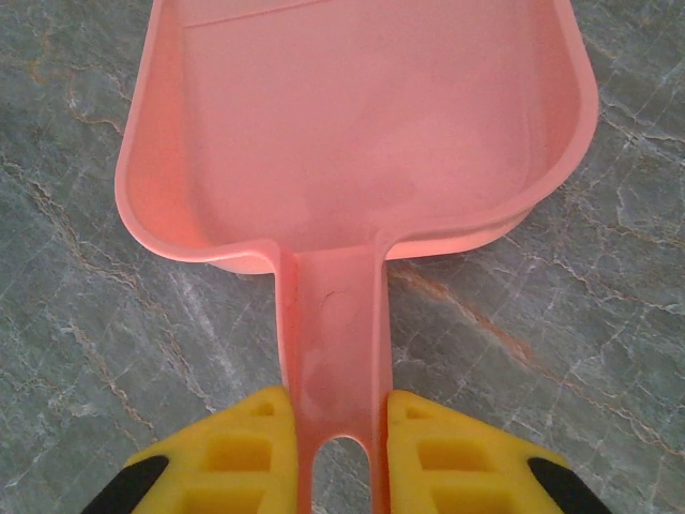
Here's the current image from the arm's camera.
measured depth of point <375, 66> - 15.0 centimetres.
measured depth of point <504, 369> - 13.7 centimetres.
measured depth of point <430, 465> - 7.1 centimetres.
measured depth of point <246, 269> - 12.3 centimetres.
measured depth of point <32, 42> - 19.4 centimetres.
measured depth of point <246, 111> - 15.4 centimetres.
